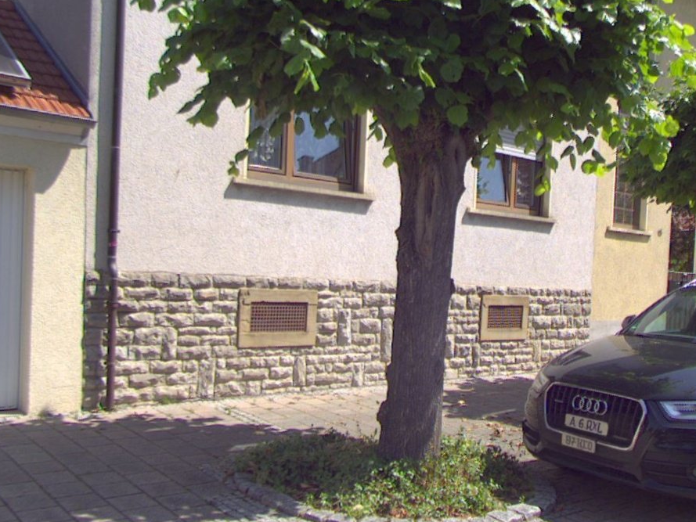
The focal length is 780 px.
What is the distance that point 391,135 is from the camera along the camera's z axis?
5.65 m

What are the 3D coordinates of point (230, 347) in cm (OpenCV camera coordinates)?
(-124, 88, 828)

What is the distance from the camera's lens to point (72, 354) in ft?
23.9

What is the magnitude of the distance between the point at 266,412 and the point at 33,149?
3.14m

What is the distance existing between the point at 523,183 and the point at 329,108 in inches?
291

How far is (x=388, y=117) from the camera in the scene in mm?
5235

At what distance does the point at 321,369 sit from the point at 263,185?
2.13 meters

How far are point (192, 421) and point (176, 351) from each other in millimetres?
986

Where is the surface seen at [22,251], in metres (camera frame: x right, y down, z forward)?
(-2.96, -0.08, 7.23)

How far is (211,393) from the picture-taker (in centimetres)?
815

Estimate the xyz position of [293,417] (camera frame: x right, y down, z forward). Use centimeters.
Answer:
(-52, 144, 739)

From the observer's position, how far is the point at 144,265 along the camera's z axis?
7.69 meters

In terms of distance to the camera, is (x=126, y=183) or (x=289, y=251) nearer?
(x=126, y=183)

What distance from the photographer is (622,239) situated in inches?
502

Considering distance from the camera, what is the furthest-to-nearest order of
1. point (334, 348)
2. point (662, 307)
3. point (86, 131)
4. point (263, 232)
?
point (334, 348) → point (263, 232) → point (86, 131) → point (662, 307)

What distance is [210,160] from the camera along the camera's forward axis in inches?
320

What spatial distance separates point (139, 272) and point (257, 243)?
4.57ft

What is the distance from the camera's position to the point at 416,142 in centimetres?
548

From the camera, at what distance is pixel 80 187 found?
24.0 ft

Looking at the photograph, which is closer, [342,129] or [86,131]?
[342,129]

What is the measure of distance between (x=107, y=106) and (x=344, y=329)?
3516mm

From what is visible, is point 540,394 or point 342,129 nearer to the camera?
point 342,129

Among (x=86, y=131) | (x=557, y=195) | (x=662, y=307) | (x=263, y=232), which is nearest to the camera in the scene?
(x=662, y=307)
